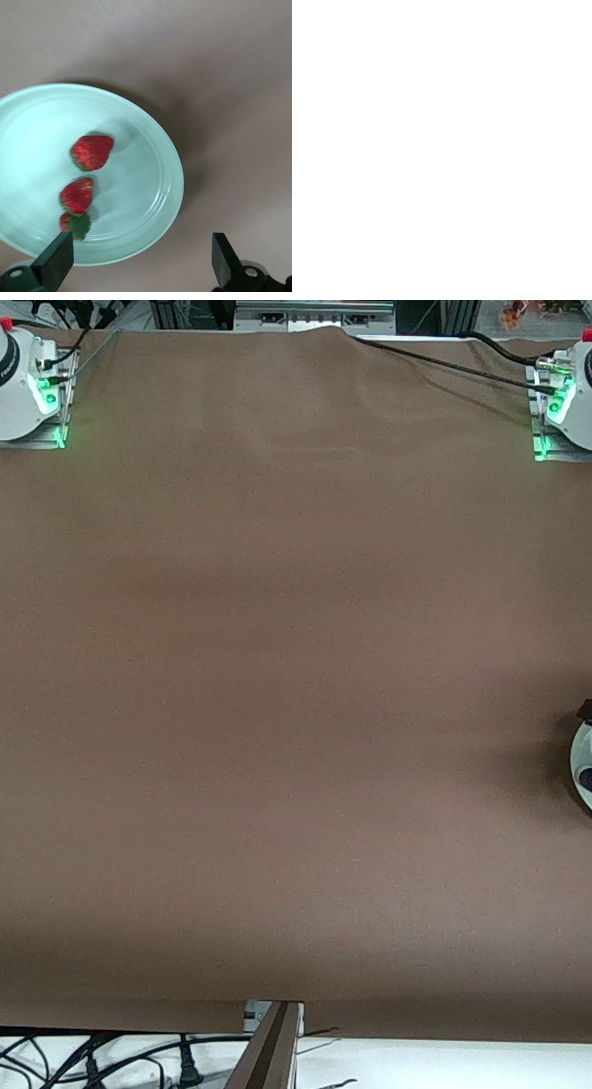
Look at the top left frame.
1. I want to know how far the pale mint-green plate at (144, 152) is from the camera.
22.9 cm.
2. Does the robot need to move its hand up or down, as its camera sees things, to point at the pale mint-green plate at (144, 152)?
Up.
